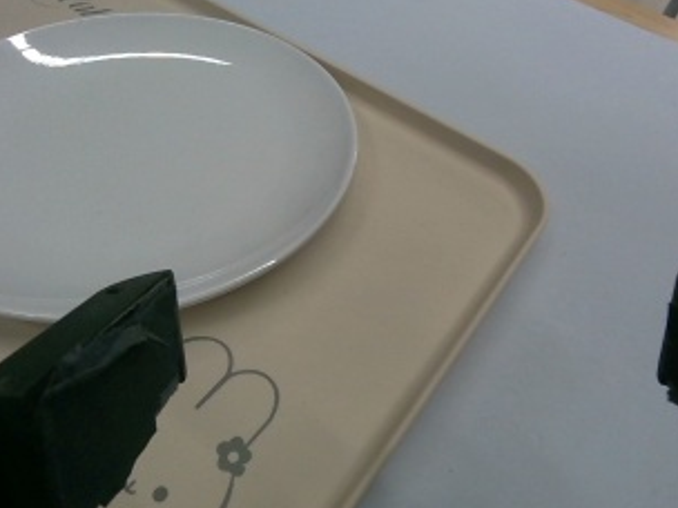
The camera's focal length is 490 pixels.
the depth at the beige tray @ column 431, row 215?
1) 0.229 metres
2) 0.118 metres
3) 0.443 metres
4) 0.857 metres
1) 0.229 metres
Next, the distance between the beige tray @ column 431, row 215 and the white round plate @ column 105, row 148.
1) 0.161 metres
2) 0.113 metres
1) 0.161 metres
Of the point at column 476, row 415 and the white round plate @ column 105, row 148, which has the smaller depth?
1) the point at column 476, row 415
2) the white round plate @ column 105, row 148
1) the point at column 476, row 415
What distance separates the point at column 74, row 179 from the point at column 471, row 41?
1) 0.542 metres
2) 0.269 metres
2) 0.269 metres
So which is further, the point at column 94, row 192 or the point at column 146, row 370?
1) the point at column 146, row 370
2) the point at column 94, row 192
2) the point at column 94, row 192
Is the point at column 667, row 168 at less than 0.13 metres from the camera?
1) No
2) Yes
1) No
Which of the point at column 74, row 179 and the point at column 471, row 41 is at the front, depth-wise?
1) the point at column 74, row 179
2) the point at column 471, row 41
1) the point at column 74, row 179
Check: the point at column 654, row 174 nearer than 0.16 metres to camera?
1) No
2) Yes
1) No
